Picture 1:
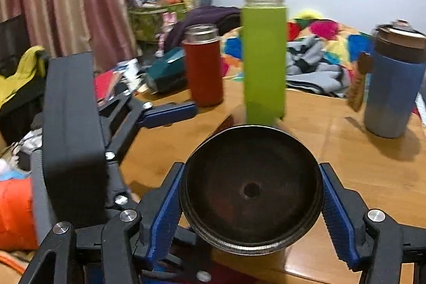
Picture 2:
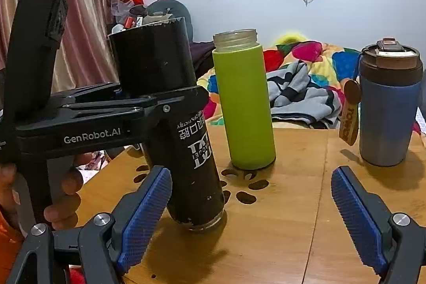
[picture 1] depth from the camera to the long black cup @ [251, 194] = 11 cm
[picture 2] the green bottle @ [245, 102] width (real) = 6 cm
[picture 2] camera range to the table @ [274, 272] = 18 cm
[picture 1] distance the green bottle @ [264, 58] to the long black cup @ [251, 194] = 23 cm
